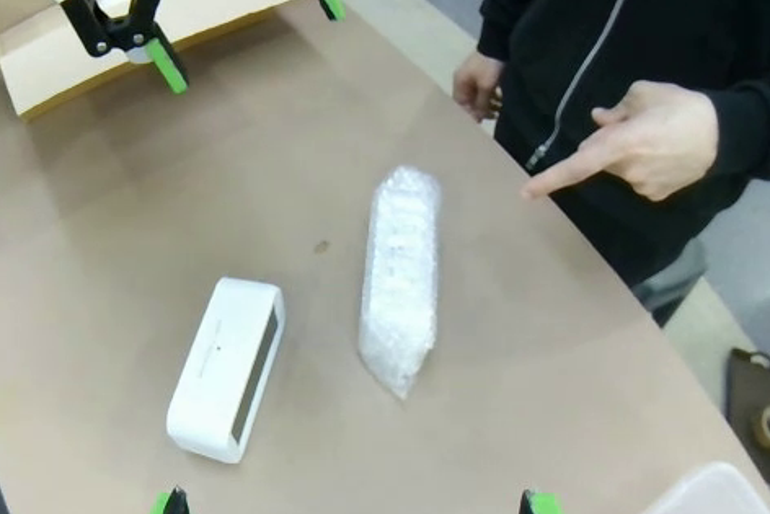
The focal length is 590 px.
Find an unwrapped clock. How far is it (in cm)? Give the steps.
Position in the image: (225, 366)
Endpoints: (198, 455), (256, 281)
Size in pixels = sqrt((256 - 198)**2 + (455 - 281)**2) = 183 px
Actual size ~ 13.8 cm
Distance = focal length * actual size / size in pixels = 590 * 13.8 / 183 = 44.5 cm
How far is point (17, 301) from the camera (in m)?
0.527
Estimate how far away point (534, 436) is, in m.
0.473
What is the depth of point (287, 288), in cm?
53.3
